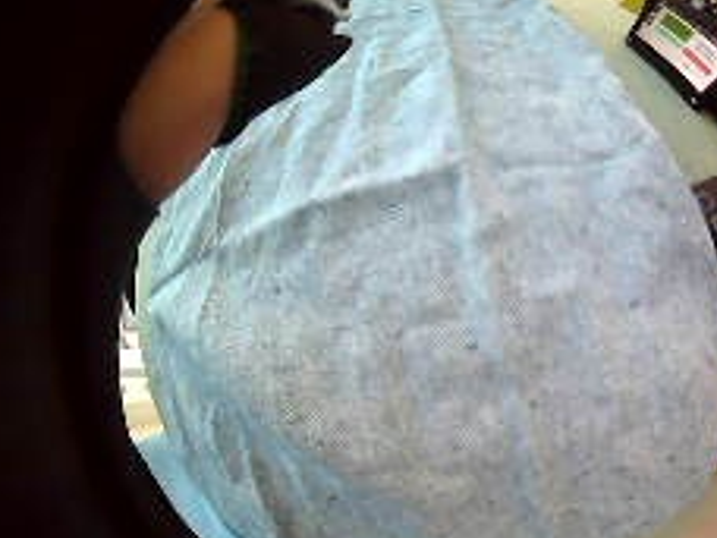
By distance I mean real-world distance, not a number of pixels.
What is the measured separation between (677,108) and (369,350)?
13.14 inches

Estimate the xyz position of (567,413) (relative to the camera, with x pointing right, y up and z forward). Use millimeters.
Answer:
(79, -64, 70)

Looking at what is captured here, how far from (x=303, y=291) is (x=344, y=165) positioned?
0.230 ft

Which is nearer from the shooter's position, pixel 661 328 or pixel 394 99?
pixel 661 328

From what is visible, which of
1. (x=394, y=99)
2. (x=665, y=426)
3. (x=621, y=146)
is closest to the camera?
(x=665, y=426)

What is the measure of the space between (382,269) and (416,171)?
5.2cm

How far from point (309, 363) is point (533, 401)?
0.103m

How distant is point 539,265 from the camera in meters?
0.091

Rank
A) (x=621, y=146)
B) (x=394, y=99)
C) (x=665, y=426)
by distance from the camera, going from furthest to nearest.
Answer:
(x=394, y=99), (x=621, y=146), (x=665, y=426)

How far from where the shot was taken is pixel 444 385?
0.096 meters

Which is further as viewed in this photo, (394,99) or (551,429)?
(394,99)

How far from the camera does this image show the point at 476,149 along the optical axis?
117mm

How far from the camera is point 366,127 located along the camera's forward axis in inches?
5.77

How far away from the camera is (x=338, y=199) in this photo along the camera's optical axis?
138 millimetres

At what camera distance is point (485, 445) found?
0.270ft

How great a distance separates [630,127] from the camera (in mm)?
70

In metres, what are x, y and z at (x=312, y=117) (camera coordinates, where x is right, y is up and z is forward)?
(-0.043, 0.103, 0.169)

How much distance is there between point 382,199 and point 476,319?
7.3 cm

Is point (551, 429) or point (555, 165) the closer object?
point (551, 429)

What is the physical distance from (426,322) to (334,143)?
4.64 inches

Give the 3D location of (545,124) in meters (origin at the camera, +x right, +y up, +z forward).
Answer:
(0.097, 0.089, 0.106)

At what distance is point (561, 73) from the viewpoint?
0.110m

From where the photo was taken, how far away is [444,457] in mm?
89
